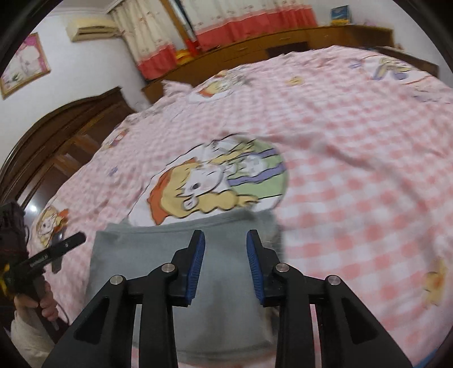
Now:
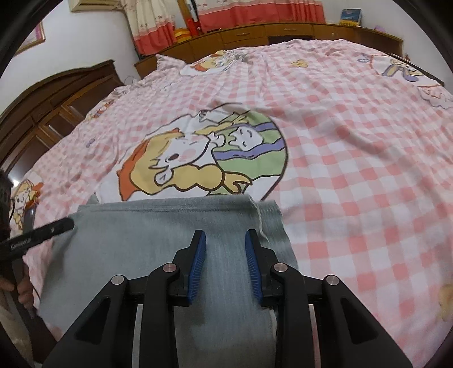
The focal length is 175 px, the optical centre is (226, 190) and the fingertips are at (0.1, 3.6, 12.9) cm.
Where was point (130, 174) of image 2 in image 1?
[159, 201]
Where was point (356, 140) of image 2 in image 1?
[343, 157]
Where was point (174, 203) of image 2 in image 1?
[198, 222]
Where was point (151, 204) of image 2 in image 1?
[180, 224]
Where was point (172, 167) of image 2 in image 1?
[196, 195]
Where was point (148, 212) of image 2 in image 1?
[177, 232]
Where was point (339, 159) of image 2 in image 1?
[328, 175]
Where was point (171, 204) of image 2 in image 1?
[195, 223]
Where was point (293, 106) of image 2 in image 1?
[291, 131]
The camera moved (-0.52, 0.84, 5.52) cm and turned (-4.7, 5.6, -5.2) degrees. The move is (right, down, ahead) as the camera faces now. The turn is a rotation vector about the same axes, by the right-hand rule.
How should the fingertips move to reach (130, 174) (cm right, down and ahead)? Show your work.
In image 1: (159, 201)
Lens distortion: too large to triangulate
Estimated depth ≈ 24.2 cm
Right of the camera ≈ -15.1 cm
Down from the camera ≈ -2.5 cm
From the fingertips = (right, down, depth) - fingertips = (-15.1, -2.5, 24.2) - (0.1, 3.6, 12.9) = (-15.2, -6.1, 11.3) cm
Between the fingers? no
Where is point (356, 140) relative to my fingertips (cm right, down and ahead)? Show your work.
In image 1: (343, 157)
Lens distortion: too large to triangulate
Estimated depth ≈ 16.1 cm
Right of the camera ≈ 15.5 cm
Down from the camera ≈ -5.9 cm
From the fingertips = (right, down, depth) - fingertips = (15.5, -5.9, 16.1) - (0.1, 3.6, 12.9) = (15.4, -9.5, 3.2) cm
Between the fingers? no
